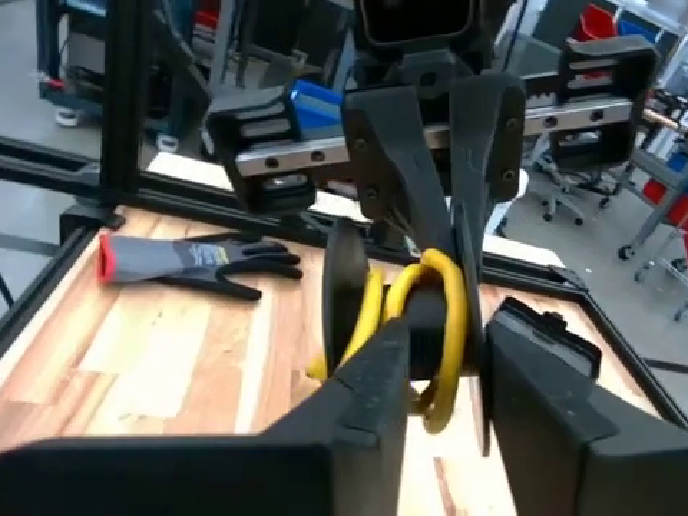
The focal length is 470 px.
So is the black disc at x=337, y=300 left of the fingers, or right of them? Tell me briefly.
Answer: My answer: left.
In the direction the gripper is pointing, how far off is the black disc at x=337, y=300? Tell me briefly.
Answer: Looks like 0.008 m.
